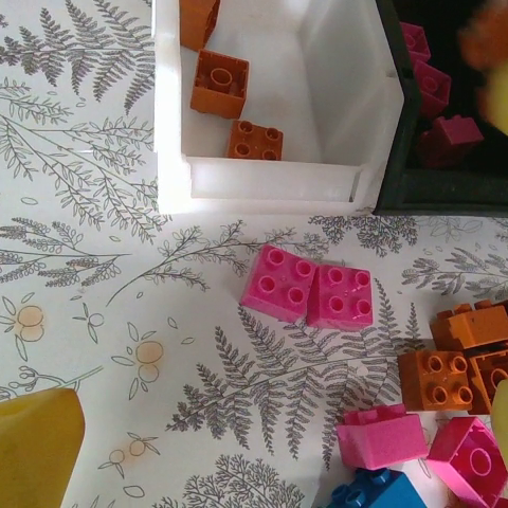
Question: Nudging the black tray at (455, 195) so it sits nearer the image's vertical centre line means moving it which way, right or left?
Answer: left

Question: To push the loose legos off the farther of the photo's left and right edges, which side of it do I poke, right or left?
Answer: right

